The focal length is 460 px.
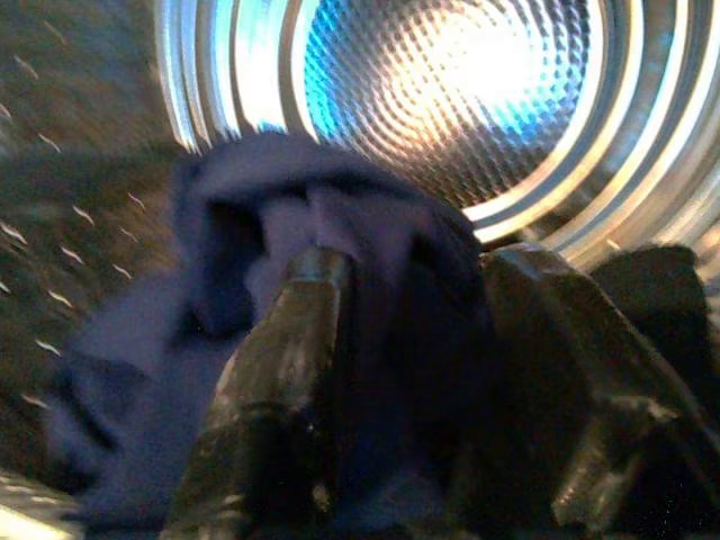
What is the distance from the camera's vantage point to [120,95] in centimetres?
49.5

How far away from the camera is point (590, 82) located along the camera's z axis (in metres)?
0.442

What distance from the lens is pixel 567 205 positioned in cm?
47.5

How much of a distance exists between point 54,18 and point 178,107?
0.487 feet

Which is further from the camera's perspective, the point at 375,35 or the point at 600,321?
the point at 375,35

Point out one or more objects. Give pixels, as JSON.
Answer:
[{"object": "dark blue garment", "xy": [225, 338]}]

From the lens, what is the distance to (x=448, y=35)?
0.476 meters

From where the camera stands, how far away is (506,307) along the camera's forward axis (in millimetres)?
83

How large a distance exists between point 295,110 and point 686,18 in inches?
15.62

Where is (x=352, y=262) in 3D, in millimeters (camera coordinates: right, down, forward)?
(-1, 0, 78)

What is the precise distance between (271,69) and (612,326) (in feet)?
1.848

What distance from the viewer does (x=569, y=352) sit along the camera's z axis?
6.2 cm

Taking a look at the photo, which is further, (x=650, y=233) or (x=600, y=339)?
(x=650, y=233)

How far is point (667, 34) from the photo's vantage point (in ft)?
1.305

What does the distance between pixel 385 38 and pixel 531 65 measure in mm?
160

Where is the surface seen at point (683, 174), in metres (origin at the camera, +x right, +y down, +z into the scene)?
(0.293, -0.082, 0.410)

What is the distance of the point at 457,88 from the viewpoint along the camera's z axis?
0.488 metres

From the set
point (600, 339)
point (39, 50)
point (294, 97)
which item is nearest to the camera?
point (600, 339)
